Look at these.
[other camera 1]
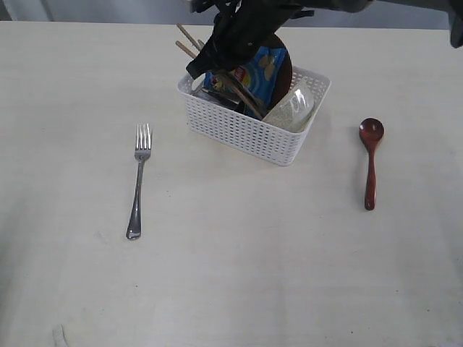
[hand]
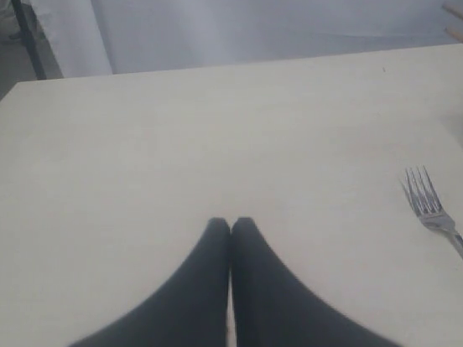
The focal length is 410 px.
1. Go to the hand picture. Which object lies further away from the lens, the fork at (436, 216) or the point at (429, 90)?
Between the fork at (436, 216) and the point at (429, 90), the greater distance from the camera belongs to the point at (429, 90).
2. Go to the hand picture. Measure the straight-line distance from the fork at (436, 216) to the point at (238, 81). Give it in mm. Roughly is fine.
The distance separating the fork at (436, 216) and the point at (238, 81) is roughly 359 mm.
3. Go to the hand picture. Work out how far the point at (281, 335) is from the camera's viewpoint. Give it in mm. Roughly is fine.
The point at (281, 335) lies at roughly 61 mm from the camera.
